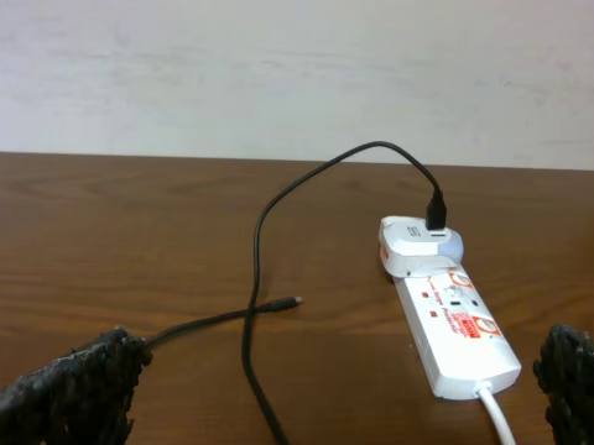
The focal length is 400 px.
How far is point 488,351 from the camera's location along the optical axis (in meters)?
0.264

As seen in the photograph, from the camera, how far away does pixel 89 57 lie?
1.761 feet

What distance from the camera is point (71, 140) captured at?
595 millimetres

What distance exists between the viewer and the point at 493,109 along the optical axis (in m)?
0.581

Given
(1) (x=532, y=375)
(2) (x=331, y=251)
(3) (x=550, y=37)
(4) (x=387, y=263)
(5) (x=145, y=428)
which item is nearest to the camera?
(5) (x=145, y=428)

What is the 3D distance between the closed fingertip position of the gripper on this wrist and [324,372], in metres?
0.203

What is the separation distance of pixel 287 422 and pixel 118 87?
1.608ft

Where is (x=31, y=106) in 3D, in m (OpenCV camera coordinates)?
(-0.357, -0.157, 0.571)

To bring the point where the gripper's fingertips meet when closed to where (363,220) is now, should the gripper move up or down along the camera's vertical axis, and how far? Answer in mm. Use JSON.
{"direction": "up", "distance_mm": 37}

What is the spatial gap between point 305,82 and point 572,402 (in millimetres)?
532

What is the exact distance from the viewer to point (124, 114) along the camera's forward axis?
575 millimetres

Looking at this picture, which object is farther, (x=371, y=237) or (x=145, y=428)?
(x=371, y=237)

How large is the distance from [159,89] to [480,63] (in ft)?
1.476

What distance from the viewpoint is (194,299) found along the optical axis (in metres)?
0.350

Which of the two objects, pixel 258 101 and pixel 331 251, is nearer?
pixel 331 251

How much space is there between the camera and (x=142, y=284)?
0.367m

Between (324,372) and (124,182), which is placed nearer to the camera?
(324,372)

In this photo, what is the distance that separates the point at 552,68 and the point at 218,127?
49.5 cm

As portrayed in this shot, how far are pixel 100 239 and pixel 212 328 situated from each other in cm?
18.2

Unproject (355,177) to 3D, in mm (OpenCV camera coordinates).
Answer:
(85, -64, 569)

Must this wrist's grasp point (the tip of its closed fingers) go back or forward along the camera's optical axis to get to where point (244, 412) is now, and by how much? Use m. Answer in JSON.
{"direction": "forward", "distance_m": 0.166}

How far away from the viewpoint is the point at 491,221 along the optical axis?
0.475 metres

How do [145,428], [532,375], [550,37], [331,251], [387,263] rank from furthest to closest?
[550,37] → [331,251] → [387,263] → [532,375] → [145,428]

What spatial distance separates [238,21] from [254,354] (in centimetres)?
41.6

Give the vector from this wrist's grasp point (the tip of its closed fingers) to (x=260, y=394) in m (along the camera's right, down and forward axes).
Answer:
(-0.032, 0.080, 0.174)

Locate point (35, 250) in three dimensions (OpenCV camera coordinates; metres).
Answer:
(-0.253, 0.027, 0.411)

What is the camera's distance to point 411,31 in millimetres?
525
